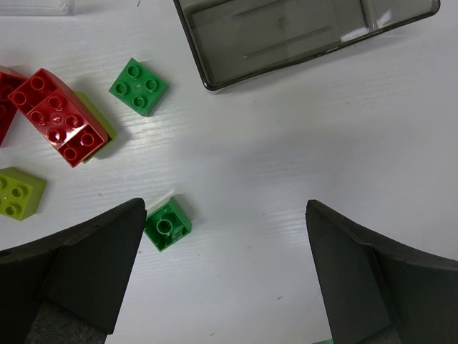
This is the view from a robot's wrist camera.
Operator: Which direction should the red lego at column 53, row 107 be nudged, left or right, to bring it sideways toward the green brick at column 137, row 87 in the picture?
Robot: right
Operator: Which way, left or right, is the correct direction to pan the camera to centre the red lego at column 53, row 107?
Robot: left
